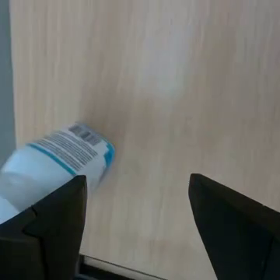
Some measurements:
- Relative to the gripper's current aim, how far over and up or down is the blue-striped label at (x=72, y=150)?
(A) 3.1 centimeters to the right; 0.8 centimeters up
(B) 3.1 centimeters to the left; 0.8 centimeters up
- (B) 3.1 centimeters to the left; 0.8 centimeters up
- how much further forward from the gripper tips to the blue-striped label at (x=72, y=150)
(Unit: cm)
- 2.2 centimeters
